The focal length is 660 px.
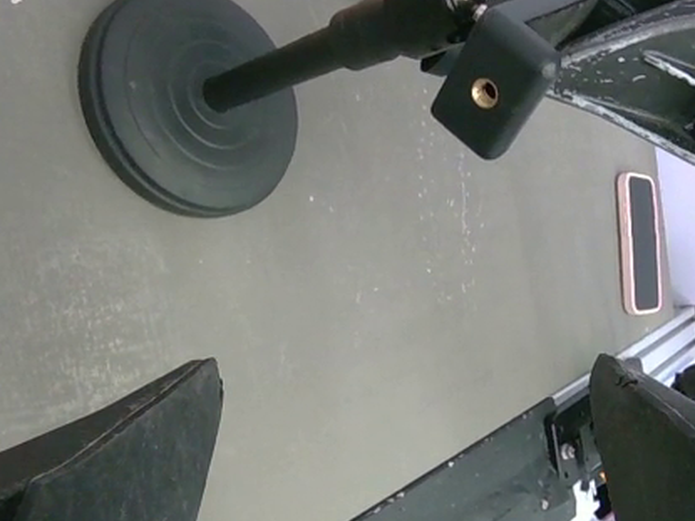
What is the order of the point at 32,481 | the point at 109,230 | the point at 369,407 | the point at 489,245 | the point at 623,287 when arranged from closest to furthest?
the point at 32,481 < the point at 109,230 < the point at 369,407 < the point at 489,245 < the point at 623,287

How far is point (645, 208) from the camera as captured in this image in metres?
0.705

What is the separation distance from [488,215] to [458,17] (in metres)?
0.322

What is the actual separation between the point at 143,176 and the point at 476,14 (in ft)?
0.554

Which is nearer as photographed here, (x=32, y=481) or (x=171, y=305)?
(x=32, y=481)

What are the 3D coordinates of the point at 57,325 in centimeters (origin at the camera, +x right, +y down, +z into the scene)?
(-12.1, 2.8, 28.1)

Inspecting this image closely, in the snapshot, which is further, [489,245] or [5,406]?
[489,245]

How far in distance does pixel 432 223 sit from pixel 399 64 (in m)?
0.110

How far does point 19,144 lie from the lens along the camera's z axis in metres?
0.277

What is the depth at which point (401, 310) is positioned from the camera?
43.0cm

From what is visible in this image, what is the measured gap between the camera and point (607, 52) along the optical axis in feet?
0.676

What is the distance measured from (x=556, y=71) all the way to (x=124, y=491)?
5.32 inches

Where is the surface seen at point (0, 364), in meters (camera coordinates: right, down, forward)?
(-0.136, 0.041, 0.265)

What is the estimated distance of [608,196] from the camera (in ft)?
2.183

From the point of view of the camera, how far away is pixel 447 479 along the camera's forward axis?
44.8 cm

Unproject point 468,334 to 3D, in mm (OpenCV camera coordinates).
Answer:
(90, 55, 479)

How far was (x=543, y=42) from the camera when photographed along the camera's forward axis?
0.536 ft

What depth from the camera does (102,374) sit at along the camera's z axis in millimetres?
292

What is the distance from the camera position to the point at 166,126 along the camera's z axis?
30.6 cm

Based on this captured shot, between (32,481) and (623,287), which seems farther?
(623,287)

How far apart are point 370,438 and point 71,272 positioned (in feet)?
0.668

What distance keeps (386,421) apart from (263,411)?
96 mm

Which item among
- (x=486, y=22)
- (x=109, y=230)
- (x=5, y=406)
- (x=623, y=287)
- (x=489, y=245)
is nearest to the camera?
(x=486, y=22)
